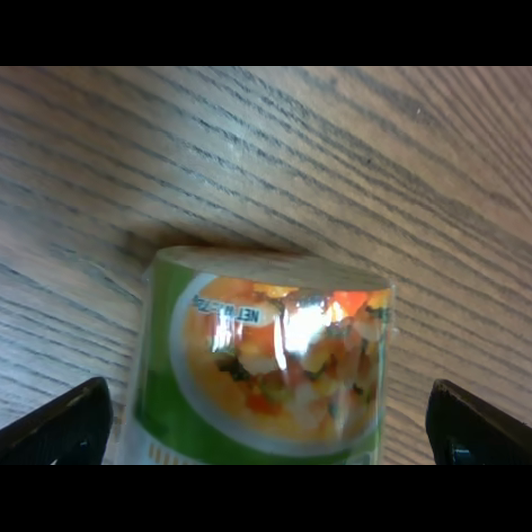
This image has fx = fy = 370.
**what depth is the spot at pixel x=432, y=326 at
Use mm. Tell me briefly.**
Estimated at 191 millimeters.

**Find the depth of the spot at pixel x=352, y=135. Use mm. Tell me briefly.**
Approximately 144 millimeters.

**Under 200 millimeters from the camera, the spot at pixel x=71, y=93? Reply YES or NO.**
YES

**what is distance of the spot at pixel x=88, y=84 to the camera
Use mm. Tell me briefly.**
Looks like 111 millimeters.

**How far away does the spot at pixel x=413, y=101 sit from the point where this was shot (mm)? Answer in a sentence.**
It's 149 millimeters away.

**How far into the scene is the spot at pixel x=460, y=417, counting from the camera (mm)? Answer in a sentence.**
I'd estimate 79 millimeters.

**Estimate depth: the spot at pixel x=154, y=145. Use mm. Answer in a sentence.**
The camera is 122 millimeters from the spot at pixel x=154, y=145.

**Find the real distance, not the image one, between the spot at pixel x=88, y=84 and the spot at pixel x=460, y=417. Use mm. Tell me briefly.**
135 millimeters or so.

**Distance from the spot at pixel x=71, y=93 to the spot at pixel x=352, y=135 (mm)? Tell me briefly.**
roughly 99 millimeters

